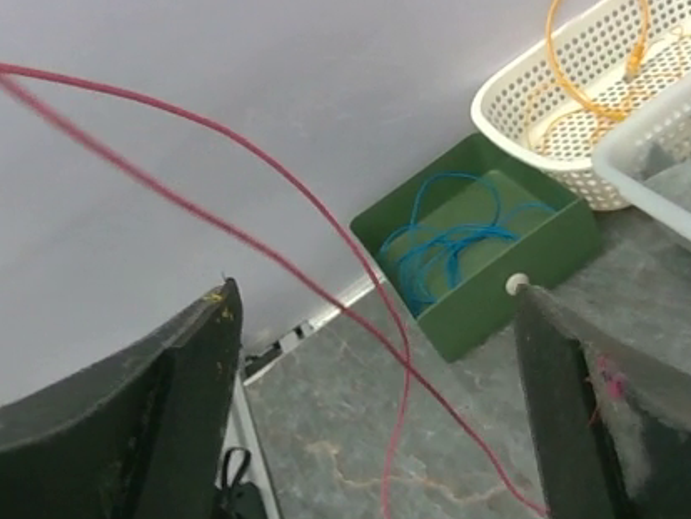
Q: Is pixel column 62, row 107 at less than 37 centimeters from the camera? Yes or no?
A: No.
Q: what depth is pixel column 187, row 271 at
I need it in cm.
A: About 73.3 centimeters.
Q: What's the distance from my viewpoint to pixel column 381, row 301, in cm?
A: Close to 69.4 centimeters.
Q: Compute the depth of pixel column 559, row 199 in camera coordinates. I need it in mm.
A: It's 612 millimeters away.
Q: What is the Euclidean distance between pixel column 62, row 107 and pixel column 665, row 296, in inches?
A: It's about 21.9 inches.
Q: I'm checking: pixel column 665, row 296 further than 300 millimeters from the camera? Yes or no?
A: Yes.
